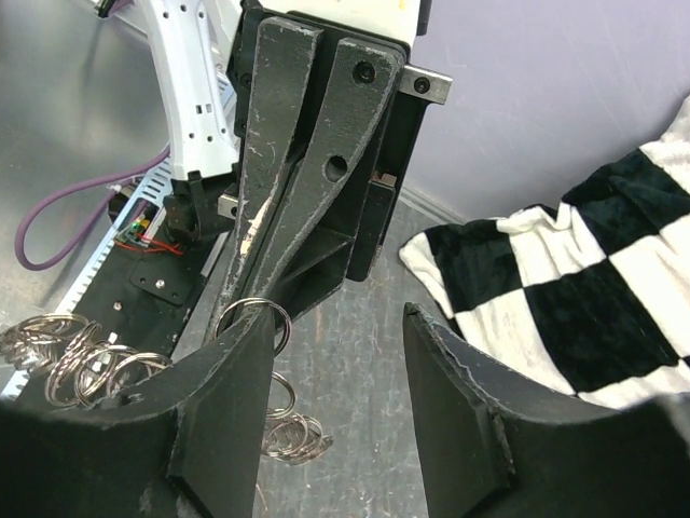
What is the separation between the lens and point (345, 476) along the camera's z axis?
0.58m

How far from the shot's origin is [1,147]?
0.54m

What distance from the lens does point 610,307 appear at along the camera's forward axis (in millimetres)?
590

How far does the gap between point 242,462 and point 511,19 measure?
2.110 feet

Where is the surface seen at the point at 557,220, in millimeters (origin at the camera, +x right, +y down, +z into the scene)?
(301, -54, 658)

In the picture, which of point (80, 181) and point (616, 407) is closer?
point (80, 181)

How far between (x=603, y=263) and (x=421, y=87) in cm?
52.9

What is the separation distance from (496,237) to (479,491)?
0.70 metres

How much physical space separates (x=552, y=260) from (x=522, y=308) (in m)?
0.08

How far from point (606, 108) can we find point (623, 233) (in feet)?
0.61

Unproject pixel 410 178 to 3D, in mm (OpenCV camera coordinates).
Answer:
(121, -148, 860)

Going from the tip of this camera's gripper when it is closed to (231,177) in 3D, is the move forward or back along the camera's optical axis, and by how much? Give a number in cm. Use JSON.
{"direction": "forward", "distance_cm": 34.1}

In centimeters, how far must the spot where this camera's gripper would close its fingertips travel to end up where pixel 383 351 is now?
53.9

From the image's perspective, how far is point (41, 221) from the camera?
1.727 ft

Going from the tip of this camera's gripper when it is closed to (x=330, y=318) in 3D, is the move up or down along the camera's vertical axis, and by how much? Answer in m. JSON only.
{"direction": "down", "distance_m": 0.066}

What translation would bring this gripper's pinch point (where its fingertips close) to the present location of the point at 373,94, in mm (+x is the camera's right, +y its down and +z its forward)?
(12, -72, 6)

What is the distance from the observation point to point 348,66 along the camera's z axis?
0.15 m

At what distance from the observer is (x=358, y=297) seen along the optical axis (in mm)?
686

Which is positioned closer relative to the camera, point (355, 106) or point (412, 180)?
point (355, 106)

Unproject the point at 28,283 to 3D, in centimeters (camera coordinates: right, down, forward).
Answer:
(-34.2, 2.6, 49.9)

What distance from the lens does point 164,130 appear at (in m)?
0.64

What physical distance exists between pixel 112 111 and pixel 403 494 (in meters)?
0.64

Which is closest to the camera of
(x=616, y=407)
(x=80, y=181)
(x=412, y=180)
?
(x=80, y=181)

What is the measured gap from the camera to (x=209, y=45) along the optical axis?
0.45 metres

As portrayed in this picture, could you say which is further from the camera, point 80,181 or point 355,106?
point 80,181

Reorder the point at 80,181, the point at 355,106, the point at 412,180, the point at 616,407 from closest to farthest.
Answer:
the point at 355,106
the point at 80,181
the point at 616,407
the point at 412,180

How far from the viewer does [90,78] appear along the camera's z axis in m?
0.62
